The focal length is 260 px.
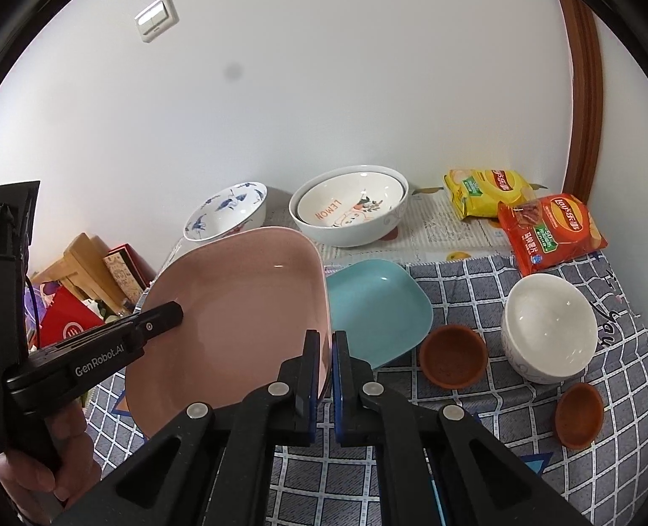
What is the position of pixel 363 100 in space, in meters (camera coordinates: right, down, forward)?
(0.068, -0.288, 0.389)

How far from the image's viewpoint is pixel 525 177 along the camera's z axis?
42.4 cm

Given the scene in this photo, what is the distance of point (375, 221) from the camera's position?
13.26 inches

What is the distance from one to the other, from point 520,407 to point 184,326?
0.32m

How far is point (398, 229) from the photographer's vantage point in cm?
41.4

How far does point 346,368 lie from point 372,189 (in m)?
0.42

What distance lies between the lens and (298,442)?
0.06 metres

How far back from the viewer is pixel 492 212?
35.5 cm

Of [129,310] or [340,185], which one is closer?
[340,185]

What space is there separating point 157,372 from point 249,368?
0.07 m

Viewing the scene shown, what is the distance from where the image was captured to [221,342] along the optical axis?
0.16 metres

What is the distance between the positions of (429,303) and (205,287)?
0.23 meters

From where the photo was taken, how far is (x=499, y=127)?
36.9cm

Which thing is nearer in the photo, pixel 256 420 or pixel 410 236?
pixel 256 420

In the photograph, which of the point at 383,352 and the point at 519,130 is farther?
the point at 519,130

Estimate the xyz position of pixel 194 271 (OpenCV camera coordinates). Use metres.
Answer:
(-0.102, 0.006, 0.188)

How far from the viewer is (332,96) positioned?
1.279 ft

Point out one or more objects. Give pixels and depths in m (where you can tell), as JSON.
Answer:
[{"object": "white bowl", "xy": [548, 327]}, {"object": "blue plate", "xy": [374, 305], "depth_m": 0.320}]
